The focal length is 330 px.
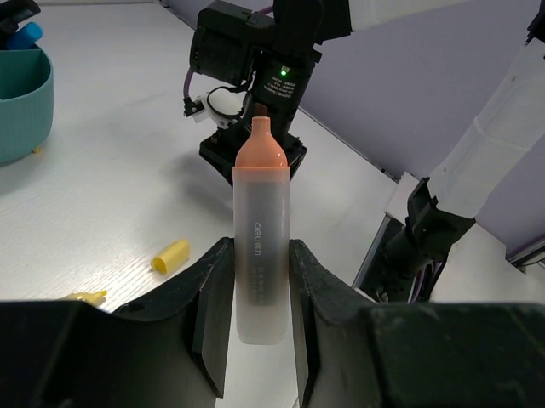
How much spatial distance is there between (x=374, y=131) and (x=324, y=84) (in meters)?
0.15

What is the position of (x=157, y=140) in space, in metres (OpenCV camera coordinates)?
(-0.172, -0.100, 0.485)

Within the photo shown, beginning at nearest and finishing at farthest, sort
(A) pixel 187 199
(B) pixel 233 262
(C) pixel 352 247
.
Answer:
(B) pixel 233 262, (A) pixel 187 199, (C) pixel 352 247

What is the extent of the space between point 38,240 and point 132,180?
0.13 meters

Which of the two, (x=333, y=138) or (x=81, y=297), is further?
(x=333, y=138)

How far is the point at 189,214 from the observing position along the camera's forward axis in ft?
1.39

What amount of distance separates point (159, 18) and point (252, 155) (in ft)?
2.52

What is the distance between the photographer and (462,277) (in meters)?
0.59

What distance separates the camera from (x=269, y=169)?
137 mm

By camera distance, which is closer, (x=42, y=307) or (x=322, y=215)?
(x=42, y=307)

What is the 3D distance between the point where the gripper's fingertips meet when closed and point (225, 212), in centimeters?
30.9

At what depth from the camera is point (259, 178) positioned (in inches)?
5.44

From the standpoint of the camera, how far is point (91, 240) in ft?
1.14

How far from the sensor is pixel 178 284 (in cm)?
9.2

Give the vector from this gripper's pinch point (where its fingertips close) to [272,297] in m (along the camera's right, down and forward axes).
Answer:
(0.005, 0.022, -0.005)

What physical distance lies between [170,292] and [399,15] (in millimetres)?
307

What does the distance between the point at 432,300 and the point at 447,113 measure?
37.9 centimetres

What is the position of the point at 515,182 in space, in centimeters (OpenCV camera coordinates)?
(48.3, -5.3, 66.1)

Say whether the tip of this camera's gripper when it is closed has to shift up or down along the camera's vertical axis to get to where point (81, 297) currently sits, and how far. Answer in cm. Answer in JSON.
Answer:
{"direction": "down", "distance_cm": 6.5}

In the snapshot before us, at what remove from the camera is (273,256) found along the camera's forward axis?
0.14 m

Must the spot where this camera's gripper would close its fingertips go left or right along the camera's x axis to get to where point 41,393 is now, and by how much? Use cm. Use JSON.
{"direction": "left", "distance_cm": 1.6}

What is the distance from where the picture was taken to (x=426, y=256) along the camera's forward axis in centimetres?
46.6

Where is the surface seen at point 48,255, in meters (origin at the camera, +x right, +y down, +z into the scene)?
(-0.219, 0.045, 0.318)

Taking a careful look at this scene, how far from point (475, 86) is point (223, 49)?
0.52 metres

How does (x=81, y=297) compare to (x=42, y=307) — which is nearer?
(x=42, y=307)

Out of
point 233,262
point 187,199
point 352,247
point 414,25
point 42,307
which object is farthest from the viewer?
point 414,25

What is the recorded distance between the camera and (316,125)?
72.8 cm
